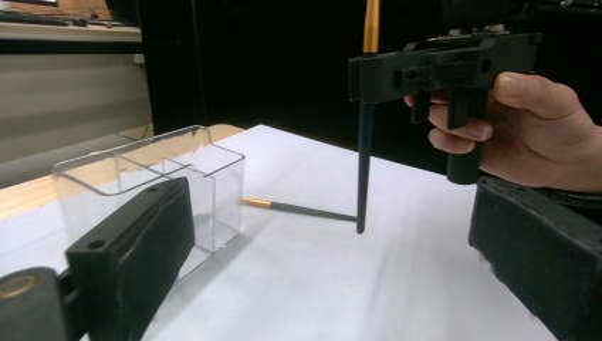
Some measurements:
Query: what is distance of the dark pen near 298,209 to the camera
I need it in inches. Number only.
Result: 14.1
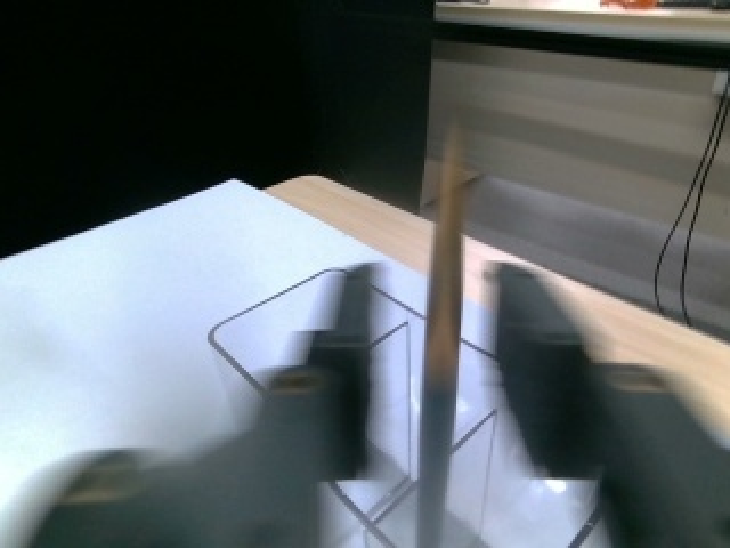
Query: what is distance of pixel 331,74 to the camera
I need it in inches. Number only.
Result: 40.1
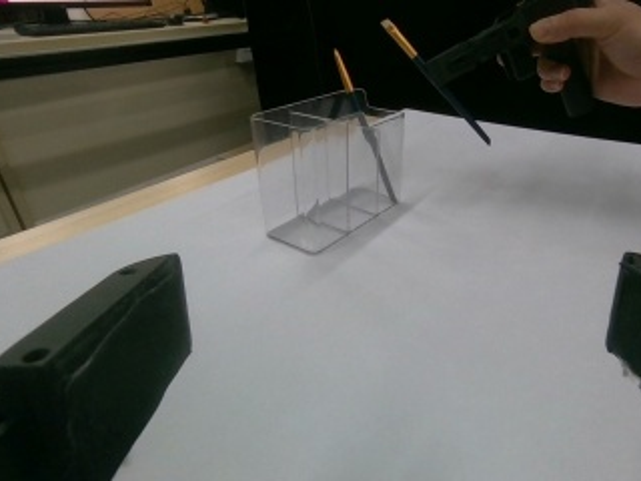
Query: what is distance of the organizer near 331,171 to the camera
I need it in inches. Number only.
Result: 12.6
